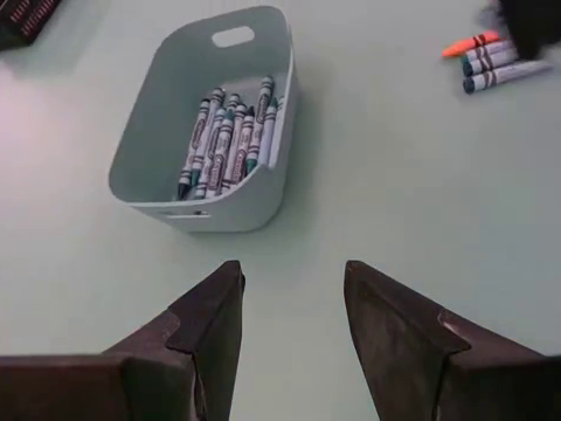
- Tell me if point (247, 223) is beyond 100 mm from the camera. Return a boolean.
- true
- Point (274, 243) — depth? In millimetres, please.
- 235 mm
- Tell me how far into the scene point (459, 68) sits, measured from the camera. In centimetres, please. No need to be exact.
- 26 cm
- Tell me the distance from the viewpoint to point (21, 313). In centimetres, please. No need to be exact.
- 27 cm
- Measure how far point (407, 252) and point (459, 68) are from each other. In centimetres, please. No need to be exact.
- 14 cm
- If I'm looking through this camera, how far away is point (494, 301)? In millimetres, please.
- 185 mm
